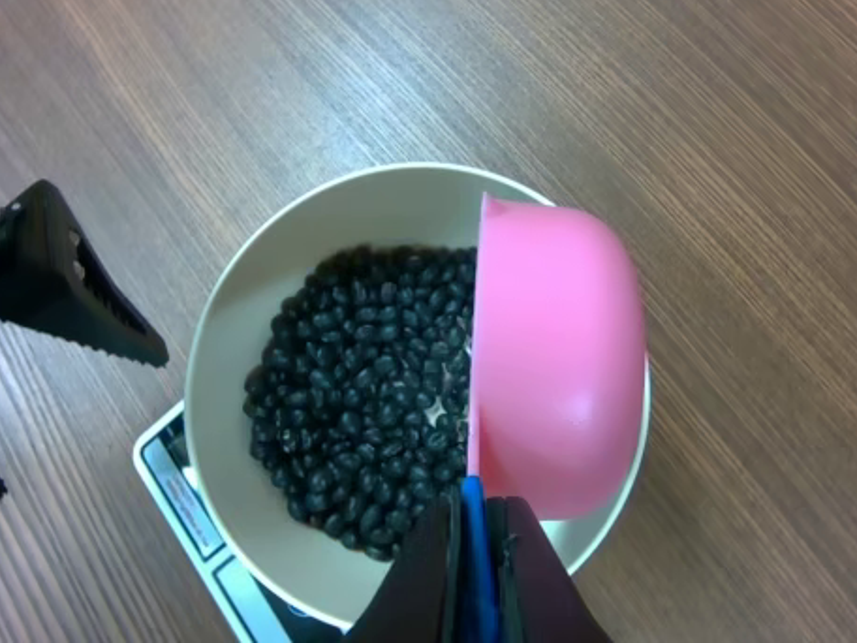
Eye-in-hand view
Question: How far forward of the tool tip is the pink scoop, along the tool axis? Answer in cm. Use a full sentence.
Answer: The forward distance from the fingertips along the gripper's pointing direction to the pink scoop is 3.9 cm.

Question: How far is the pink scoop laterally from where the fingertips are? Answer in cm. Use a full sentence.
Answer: Centering the tool tip on the pink scoop calls for a sideways translation of 1.6 cm right.

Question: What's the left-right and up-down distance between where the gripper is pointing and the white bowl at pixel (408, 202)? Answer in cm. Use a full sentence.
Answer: Getting the TCP in line with the white bowl takes 3.1 cm left and 0.4 cm up.

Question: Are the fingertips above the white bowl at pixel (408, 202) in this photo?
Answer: No.

